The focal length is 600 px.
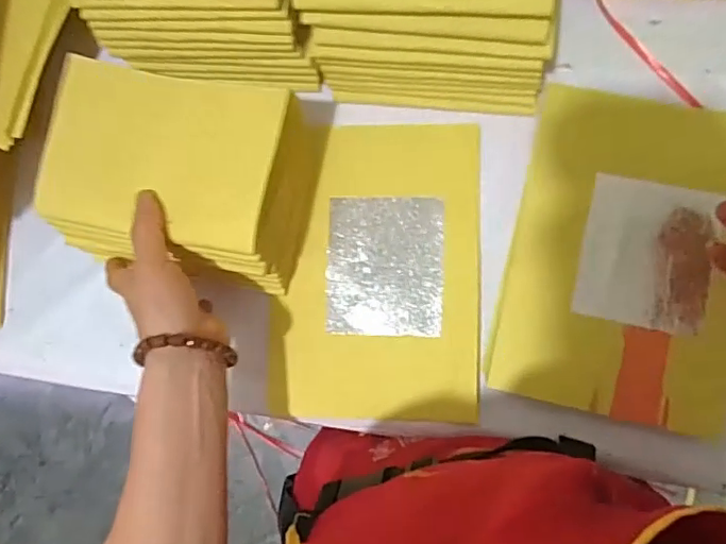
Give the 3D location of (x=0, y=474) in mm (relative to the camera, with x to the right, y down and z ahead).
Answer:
(-889, 497, 1459)

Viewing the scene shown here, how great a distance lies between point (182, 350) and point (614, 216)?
30.4 cm

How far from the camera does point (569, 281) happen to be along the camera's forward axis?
0.43 metres

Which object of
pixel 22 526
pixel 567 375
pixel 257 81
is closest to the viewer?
pixel 567 375

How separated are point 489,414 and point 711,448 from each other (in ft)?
0.50

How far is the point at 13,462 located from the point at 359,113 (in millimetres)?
1437

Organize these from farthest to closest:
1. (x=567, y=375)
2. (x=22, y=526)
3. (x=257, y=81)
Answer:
(x=22, y=526) > (x=257, y=81) > (x=567, y=375)

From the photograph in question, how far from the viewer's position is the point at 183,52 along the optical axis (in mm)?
466

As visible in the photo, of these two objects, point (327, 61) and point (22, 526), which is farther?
point (22, 526)

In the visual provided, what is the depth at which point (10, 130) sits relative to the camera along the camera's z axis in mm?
446

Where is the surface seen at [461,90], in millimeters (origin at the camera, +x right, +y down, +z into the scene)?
(75, -137, 450)

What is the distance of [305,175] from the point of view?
45.2cm

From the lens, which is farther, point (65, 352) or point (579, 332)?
point (65, 352)

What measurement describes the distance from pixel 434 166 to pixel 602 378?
0.651ft

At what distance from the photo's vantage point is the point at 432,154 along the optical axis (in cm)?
46.5

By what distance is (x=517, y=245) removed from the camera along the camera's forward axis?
17.55 inches

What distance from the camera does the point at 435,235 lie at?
457mm

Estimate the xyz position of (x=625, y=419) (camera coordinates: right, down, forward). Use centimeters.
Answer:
(18.2, 10.2, 41.4)

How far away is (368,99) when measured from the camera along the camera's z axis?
18.92 inches

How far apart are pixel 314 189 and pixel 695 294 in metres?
0.29

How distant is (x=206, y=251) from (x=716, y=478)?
0.39 m

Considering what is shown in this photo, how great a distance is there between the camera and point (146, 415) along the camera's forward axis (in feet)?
1.10

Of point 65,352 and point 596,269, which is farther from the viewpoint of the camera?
point 65,352
